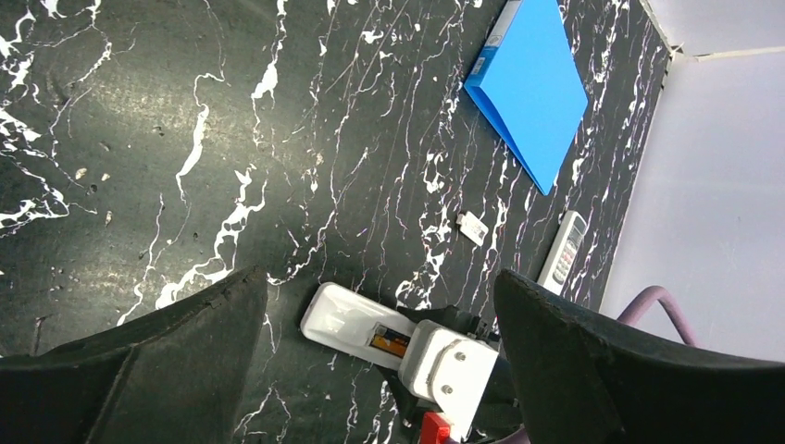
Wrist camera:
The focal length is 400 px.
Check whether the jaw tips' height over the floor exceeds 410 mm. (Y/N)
N
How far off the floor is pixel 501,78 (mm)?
19 mm
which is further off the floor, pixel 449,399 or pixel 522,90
Pixel 449,399
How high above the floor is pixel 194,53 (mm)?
0 mm
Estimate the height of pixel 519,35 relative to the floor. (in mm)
19 mm
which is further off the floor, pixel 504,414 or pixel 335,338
Pixel 504,414
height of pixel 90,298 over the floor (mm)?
0 mm
